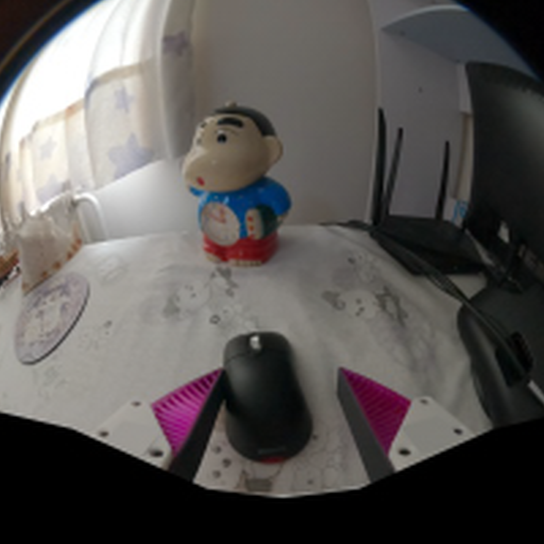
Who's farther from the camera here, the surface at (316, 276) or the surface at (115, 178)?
surface at (115, 178)
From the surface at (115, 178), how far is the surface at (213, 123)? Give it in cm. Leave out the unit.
41.1
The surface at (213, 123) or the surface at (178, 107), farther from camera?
surface at (178, 107)
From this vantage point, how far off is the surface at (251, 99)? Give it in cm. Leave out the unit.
47.7
